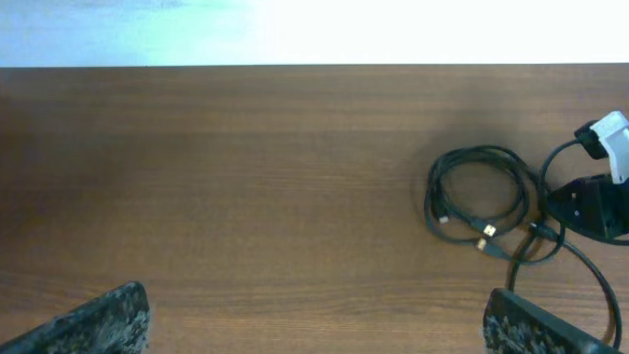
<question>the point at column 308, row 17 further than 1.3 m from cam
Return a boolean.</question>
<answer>false</answer>
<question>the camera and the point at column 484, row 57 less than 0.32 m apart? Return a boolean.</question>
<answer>false</answer>
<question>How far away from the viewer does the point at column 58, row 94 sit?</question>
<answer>0.623 m</answer>
